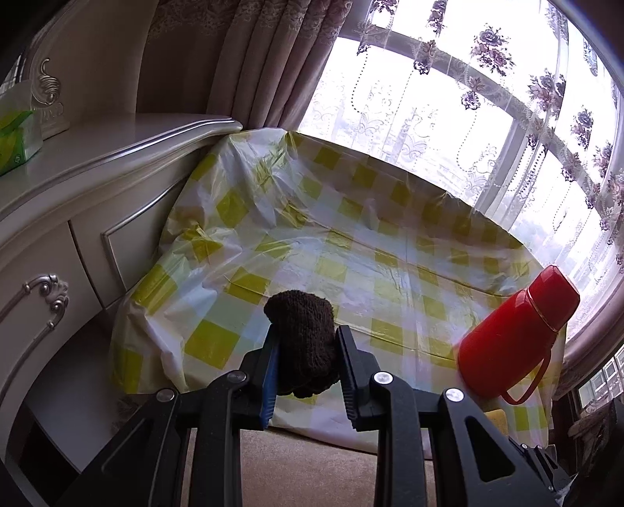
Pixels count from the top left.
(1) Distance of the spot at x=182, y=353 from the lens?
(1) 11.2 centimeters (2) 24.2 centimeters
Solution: (2)
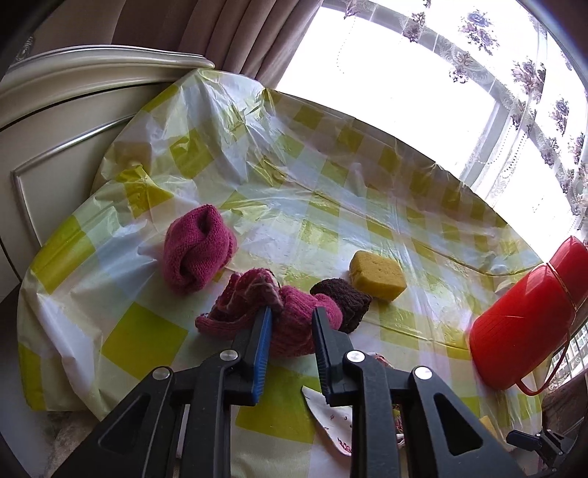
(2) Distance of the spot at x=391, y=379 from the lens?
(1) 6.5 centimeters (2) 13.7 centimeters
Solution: (1)
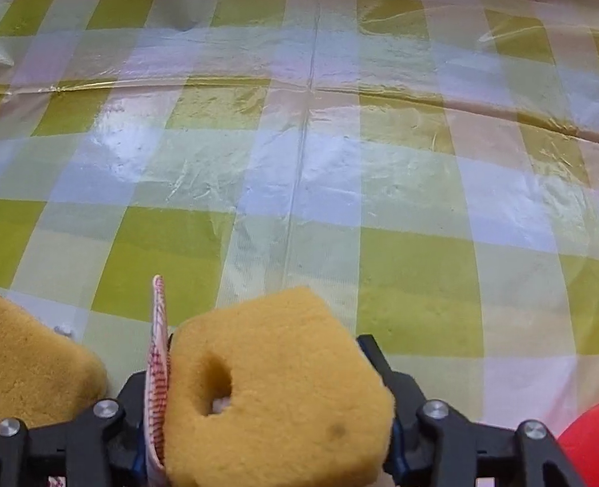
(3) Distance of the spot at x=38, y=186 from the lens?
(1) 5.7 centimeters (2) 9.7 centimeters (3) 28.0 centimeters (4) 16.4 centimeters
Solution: (4)
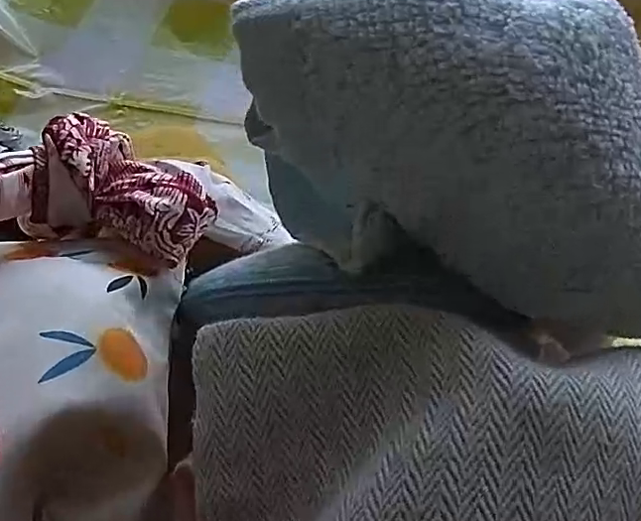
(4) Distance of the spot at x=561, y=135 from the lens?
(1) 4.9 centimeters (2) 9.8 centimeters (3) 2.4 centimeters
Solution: (2)
